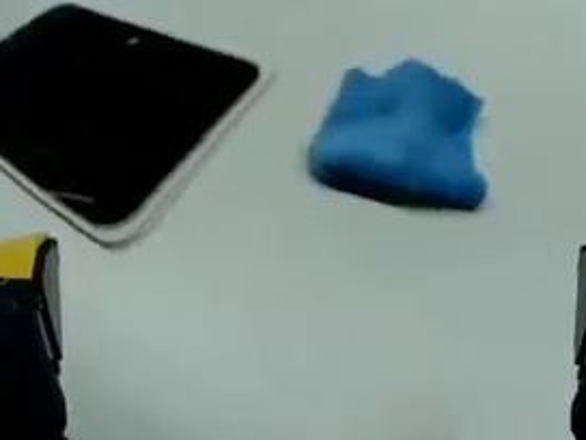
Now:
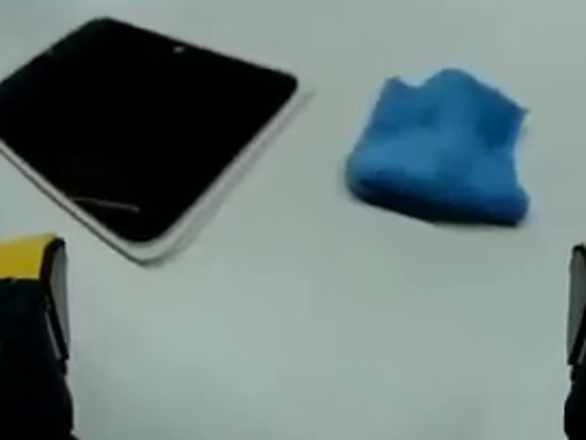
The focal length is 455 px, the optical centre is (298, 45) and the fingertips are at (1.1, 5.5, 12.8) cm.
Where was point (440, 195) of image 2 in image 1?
[403, 180]
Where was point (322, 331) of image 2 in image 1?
[289, 312]
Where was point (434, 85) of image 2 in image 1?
[395, 75]
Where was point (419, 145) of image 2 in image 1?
[380, 132]
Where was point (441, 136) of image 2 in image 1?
[401, 124]
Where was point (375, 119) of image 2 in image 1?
[337, 107]
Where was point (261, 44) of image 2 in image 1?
[225, 32]
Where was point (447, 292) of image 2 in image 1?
[411, 274]
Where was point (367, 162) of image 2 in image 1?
[329, 148]
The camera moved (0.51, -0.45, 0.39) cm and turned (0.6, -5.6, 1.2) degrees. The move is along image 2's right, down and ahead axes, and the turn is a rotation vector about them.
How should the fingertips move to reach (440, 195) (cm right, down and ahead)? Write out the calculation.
Same point in image 1: (403, 180)
Lens distortion: too large to triangulate
Estimated depth ≈ 20.3 cm
Right of the camera ≈ 6.8 cm
Down from the camera ≈ 7.2 cm
Offset = (right, down, depth) - fingertips = (6.8, 7.2, 20.3) - (1.1, 5.5, 12.8) = (5.7, 1.7, 7.5) cm
Between the fingers? no
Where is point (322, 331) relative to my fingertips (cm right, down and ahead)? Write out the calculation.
Same point in image 1: (289, 312)
Lens distortion: too large to triangulate
Estimated depth ≈ 16.4 cm
Right of the camera ≈ 1.0 cm
Down from the camera ≈ 12.0 cm
Offset = (right, down, depth) - fingertips = (1.0, 12.0, 16.4) - (1.1, 5.5, 12.8) = (-0.1, 6.5, 3.6) cm
Between the fingers? no
